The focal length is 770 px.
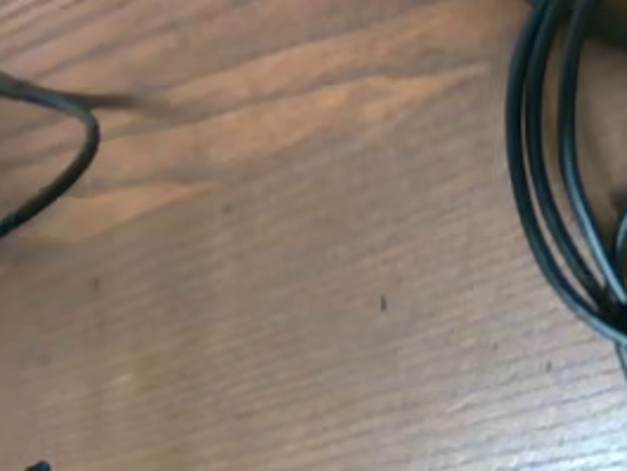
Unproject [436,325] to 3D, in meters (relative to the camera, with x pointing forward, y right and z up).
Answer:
(0.229, 0.038, -0.027)

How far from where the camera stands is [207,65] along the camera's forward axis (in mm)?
270

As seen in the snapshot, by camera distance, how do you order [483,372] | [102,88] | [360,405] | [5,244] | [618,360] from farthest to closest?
[5,244] → [102,88] → [360,405] → [483,372] → [618,360]

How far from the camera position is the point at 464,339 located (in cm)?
22.4

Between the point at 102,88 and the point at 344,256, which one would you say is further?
the point at 102,88

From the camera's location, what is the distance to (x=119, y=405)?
29.1cm

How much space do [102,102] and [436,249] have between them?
136 millimetres

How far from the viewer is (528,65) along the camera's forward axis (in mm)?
208

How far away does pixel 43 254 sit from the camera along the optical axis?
0.308 meters

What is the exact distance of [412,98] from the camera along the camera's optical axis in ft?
0.761

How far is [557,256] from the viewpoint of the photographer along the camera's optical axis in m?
0.208

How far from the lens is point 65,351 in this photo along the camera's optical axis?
0.996 ft

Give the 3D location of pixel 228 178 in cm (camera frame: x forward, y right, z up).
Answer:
(26.6, -2.6, 1.8)

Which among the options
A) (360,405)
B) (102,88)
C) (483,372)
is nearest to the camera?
(483,372)

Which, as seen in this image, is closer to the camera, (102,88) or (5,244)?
(102,88)

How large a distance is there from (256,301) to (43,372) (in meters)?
0.099

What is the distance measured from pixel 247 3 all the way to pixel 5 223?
12.9 centimetres

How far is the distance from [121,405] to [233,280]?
0.220ft

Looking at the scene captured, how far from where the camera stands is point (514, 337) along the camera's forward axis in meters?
0.216

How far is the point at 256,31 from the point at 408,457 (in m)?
0.144

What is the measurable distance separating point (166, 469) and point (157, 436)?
0.012 metres

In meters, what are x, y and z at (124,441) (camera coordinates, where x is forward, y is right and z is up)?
(0.290, -0.066, -0.075)

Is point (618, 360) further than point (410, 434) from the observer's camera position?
No
